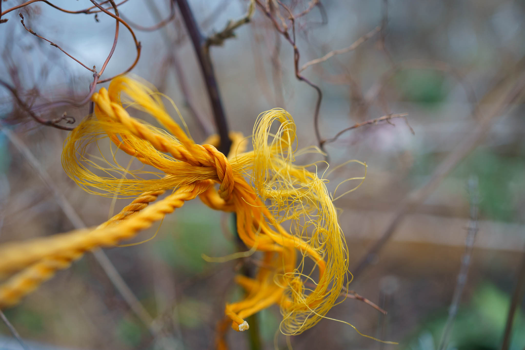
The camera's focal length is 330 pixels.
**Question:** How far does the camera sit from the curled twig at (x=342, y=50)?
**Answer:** approx. 14.6 cm

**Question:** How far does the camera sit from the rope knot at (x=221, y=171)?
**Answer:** approx. 11.0 cm

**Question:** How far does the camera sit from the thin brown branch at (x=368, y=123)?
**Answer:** approx. 12.5 cm

